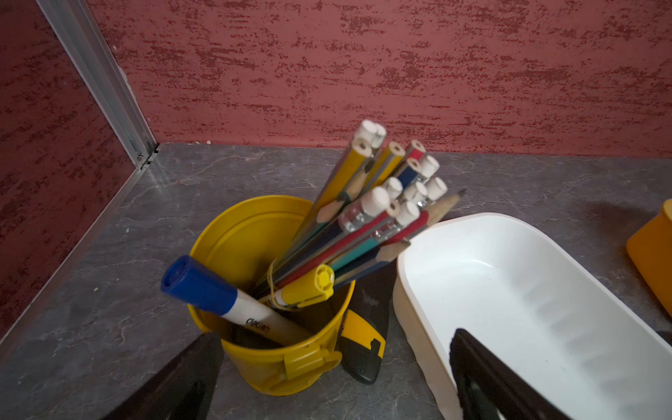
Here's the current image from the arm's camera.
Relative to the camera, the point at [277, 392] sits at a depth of 7.0 inches.
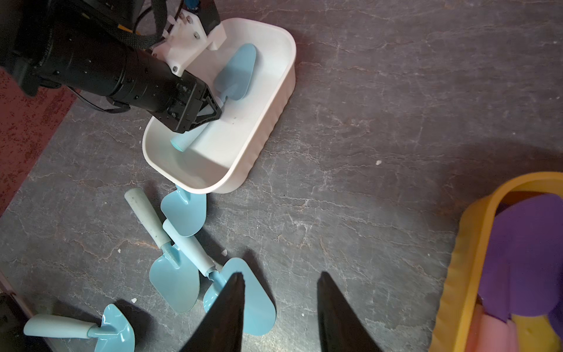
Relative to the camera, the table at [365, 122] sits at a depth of 11.0 inches.
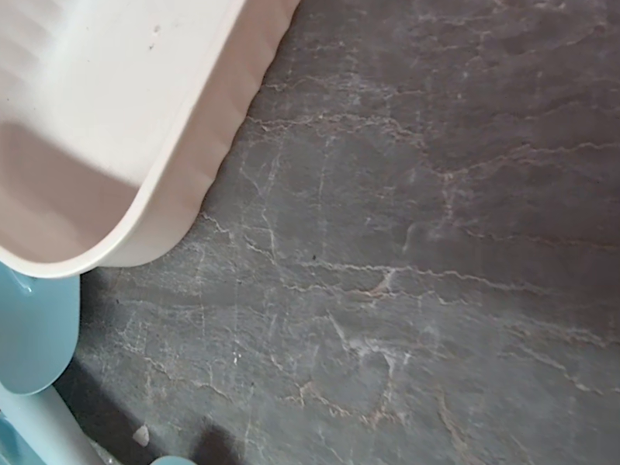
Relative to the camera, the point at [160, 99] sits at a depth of 10.6 inches.
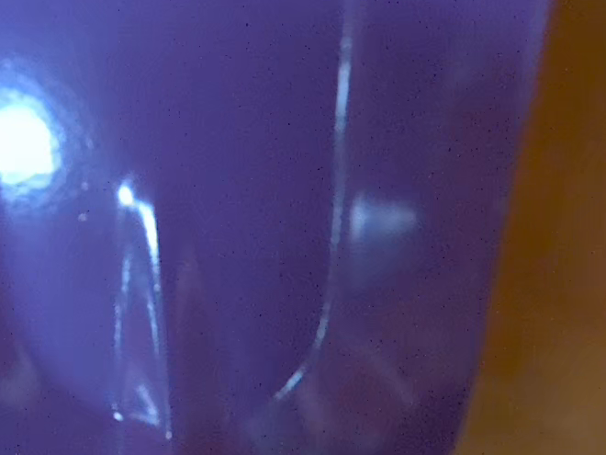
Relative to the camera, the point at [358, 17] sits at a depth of 2.9 inches.
